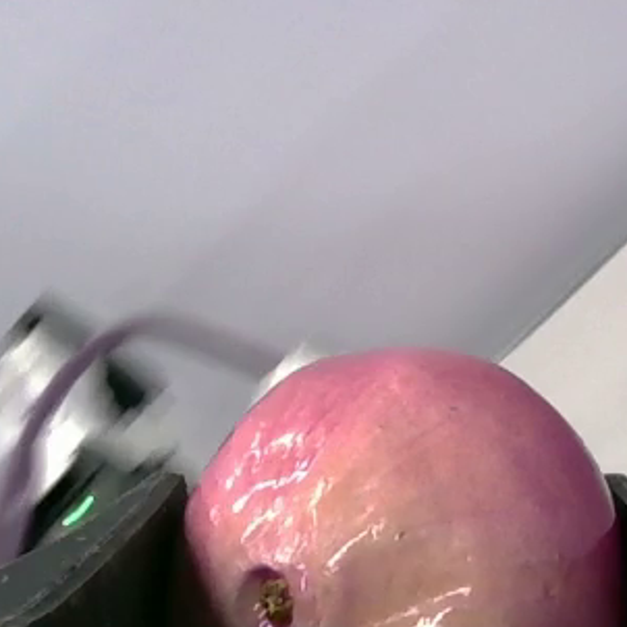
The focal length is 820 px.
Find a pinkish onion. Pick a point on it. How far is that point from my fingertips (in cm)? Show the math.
Where the fingertips would meet: at (396, 489), depth ≈ 14.9 cm
Pinkish onion: at (401, 601), depth ≈ 10.0 cm
Ahead = object depth - fingertip depth = 10.0 - 14.9 = -4.9 cm
Right of the fingertips ≈ 0.2 cm
Down from the fingertips ≈ 0.7 cm
Distance = √(ahead² + right² + down²) = √((-4.9)² + 0.2² + 0.7²) = 5.0 cm
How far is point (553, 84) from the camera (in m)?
0.76
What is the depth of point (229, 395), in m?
0.81
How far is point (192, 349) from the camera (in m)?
0.78
